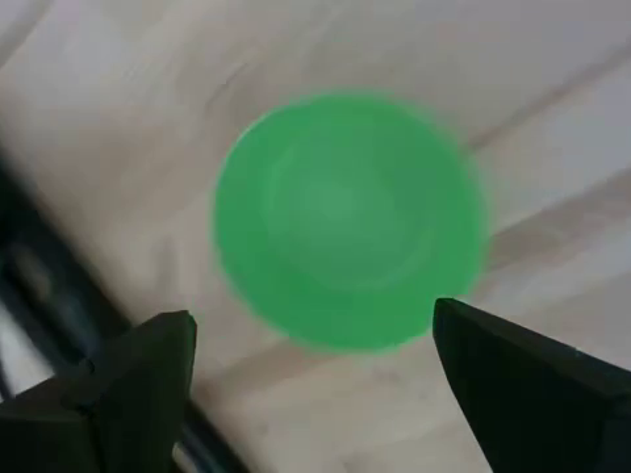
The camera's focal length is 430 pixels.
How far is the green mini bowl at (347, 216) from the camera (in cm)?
22.6
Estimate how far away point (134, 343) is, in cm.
8.1
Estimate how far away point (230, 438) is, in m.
0.320
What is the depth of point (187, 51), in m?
0.230
